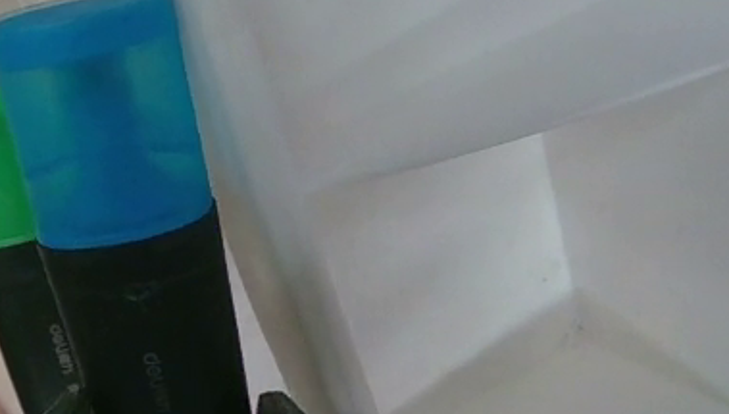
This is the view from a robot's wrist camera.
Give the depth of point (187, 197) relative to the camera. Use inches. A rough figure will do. 5in
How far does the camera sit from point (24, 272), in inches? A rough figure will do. 6in
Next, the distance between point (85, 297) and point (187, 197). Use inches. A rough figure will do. 1in
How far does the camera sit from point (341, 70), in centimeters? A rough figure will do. 13cm
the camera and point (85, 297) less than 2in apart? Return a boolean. false
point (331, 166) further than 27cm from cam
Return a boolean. false
